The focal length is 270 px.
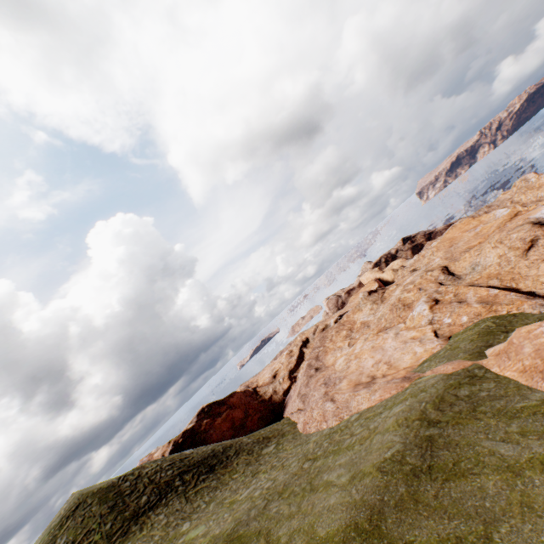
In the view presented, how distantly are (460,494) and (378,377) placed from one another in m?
16.5

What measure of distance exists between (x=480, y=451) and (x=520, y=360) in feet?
19.4

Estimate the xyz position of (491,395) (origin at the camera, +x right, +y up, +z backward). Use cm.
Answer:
(979, -551, -1212)

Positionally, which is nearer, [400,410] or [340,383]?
[400,410]

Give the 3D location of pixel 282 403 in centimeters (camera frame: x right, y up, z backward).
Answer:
(185, -2290, -4744)

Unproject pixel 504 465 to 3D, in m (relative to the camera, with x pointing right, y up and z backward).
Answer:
(7.24, -6.02, -8.47)

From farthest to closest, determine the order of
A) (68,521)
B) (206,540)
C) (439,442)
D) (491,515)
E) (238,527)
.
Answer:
(68,521)
(206,540)
(238,527)
(439,442)
(491,515)

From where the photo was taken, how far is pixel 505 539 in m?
6.49

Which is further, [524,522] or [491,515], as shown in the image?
[491,515]

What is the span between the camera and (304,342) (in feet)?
217

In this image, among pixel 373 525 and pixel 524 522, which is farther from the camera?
pixel 373 525

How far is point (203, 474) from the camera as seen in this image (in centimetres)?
2380

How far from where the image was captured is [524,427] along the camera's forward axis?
31.2 feet

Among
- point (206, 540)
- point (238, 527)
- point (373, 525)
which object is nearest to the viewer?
point (373, 525)

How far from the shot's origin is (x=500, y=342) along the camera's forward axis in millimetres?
16406

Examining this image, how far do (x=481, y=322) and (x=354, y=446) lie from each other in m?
14.1

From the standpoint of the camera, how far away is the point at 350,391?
935 inches

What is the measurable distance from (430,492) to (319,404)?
57.0 feet

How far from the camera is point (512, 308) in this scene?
786 inches

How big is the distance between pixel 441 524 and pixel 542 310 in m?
17.2

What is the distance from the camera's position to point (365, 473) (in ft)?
36.9

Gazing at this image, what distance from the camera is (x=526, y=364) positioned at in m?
12.3

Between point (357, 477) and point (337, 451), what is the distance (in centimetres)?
493
